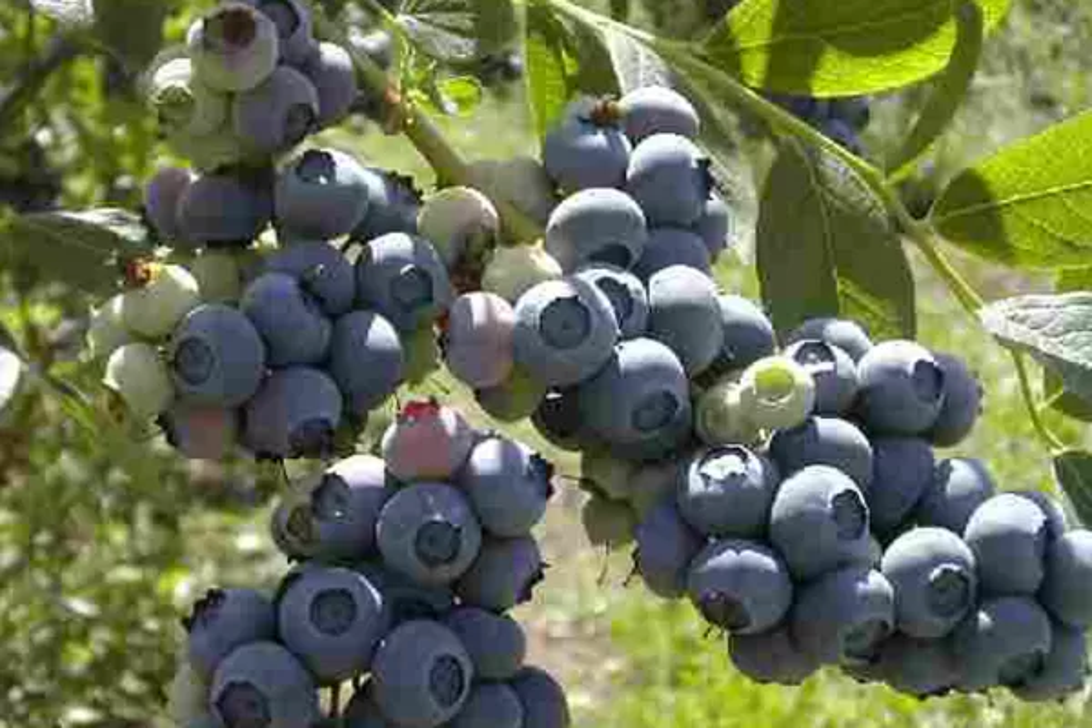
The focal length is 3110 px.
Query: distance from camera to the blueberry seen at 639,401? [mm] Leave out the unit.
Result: 410
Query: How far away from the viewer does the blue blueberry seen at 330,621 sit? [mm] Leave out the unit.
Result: 396
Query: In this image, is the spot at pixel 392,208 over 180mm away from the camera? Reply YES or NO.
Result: YES
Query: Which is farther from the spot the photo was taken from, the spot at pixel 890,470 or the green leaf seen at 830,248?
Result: green leaf seen at 830,248
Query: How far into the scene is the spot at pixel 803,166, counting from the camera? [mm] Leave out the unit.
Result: 496
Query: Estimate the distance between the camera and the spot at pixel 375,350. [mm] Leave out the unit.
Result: 416
